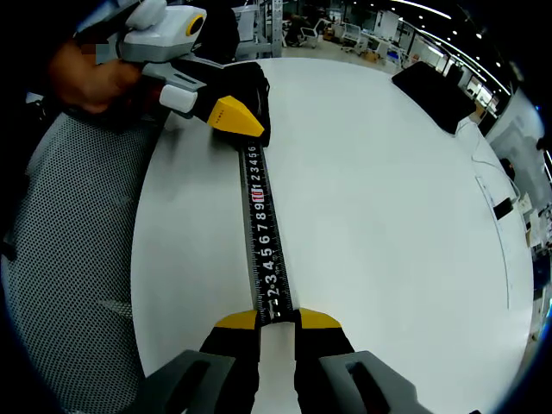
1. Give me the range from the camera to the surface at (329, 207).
about 0.164 metres
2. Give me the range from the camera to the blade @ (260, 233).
about 0.129 metres
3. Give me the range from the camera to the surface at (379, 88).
about 0.288 metres
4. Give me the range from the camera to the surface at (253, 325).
about 0.082 metres
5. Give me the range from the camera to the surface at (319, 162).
about 0.186 metres
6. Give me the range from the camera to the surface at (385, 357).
about 0.106 metres
